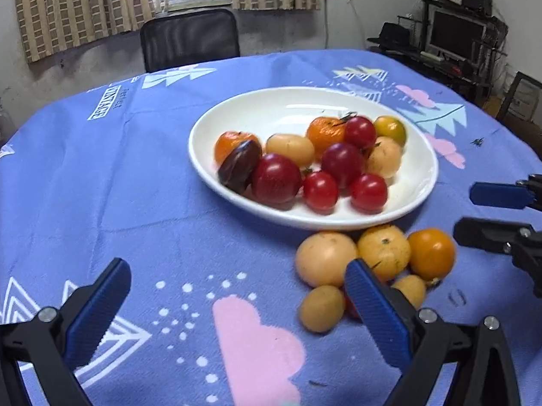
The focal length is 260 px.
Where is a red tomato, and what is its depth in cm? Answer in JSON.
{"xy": [321, 193], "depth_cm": 19.3}
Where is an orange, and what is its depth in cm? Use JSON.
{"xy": [433, 249], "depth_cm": 13.7}
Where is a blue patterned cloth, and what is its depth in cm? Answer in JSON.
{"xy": [97, 180], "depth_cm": 26.9}
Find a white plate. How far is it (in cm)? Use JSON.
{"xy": [264, 113], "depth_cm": 33.4}
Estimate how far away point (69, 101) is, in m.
0.511
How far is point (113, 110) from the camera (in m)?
0.427
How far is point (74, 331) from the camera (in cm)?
5.8
